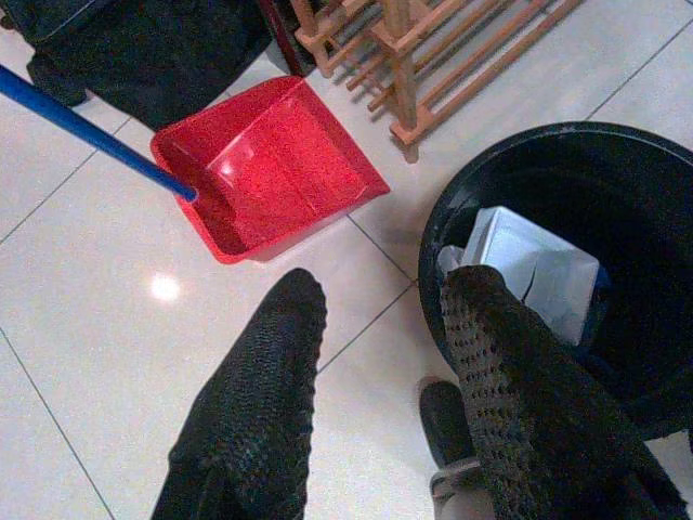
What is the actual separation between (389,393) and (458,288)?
565mm

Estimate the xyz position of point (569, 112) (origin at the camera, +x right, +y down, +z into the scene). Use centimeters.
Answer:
(32.3, -21.7, 65.0)

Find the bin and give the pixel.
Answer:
(650,272)

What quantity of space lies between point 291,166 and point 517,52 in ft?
1.219

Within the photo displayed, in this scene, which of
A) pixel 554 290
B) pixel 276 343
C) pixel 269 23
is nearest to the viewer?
pixel 276 343

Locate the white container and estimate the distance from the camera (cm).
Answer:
(538, 272), 52.2 cm

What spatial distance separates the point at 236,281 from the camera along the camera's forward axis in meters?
0.689

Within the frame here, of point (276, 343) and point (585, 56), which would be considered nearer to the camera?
point (276, 343)

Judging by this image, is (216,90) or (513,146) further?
(216,90)

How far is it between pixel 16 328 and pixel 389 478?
0.647 m

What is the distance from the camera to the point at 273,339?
0.071 metres

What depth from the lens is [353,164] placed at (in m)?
0.702

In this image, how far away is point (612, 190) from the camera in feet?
1.471

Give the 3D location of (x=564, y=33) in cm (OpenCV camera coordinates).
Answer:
(33.2, -35.0, 67.9)

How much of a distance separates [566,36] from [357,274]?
48.9 centimetres

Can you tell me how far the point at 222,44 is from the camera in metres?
0.678

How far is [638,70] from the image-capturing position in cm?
64.4

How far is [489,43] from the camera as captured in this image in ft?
2.010

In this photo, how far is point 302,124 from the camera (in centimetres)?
72.7
